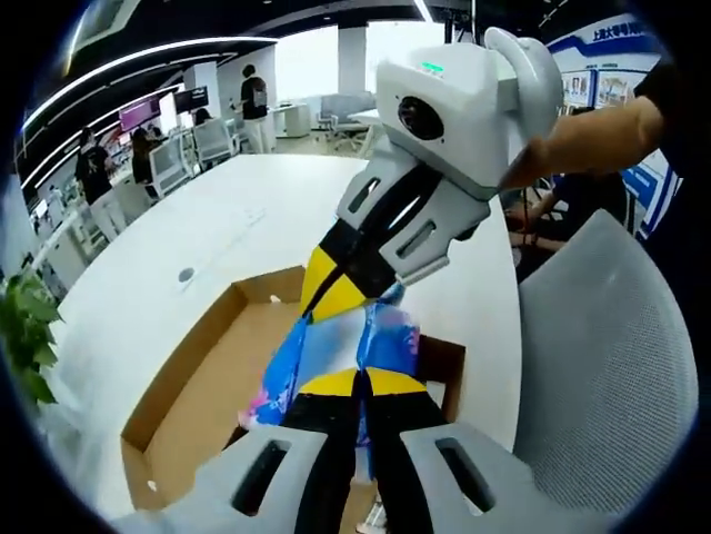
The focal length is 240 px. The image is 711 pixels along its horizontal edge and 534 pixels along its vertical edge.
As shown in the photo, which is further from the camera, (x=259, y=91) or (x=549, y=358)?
(x=259, y=91)

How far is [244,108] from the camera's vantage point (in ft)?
8.586

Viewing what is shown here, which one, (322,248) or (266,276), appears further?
(266,276)

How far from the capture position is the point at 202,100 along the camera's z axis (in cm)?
228.9

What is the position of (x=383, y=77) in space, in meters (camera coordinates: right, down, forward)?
(0.009, -0.081, 0.078)

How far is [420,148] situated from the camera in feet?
0.351

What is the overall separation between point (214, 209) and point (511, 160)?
695 millimetres

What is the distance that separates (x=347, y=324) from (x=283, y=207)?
1.592ft

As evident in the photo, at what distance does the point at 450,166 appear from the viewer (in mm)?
100

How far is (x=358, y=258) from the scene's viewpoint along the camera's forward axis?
5.36 inches

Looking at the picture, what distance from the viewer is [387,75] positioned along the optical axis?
7.6 centimetres

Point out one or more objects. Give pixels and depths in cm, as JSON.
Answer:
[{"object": "blue-and-white soft plastic pack", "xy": [333, 340], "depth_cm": 13.3}, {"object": "long white bench", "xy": [239, 217], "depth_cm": 52.2}]

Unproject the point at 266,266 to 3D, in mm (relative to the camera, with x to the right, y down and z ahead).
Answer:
(-174, 3, 394)

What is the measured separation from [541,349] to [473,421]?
0.150m

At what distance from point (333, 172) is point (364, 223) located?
642mm

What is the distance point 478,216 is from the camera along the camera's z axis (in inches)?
4.37

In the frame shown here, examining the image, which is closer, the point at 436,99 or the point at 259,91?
the point at 436,99

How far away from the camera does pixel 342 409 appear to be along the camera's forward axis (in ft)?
0.236
